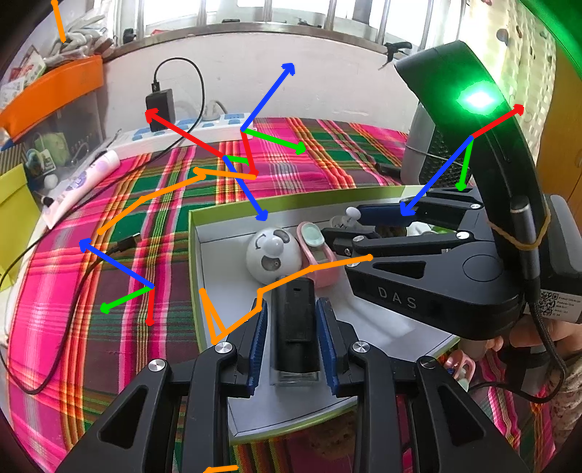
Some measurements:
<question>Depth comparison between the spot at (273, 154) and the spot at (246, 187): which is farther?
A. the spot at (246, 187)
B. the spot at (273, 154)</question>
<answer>B</answer>
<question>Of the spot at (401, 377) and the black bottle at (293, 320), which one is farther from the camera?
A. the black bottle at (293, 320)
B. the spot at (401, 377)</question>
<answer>A</answer>
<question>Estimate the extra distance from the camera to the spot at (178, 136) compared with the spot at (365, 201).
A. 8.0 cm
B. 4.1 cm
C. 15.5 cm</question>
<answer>A</answer>
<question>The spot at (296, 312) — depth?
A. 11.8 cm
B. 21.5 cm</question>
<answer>A</answer>
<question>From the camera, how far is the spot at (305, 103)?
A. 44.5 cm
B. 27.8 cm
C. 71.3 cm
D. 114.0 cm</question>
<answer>A</answer>
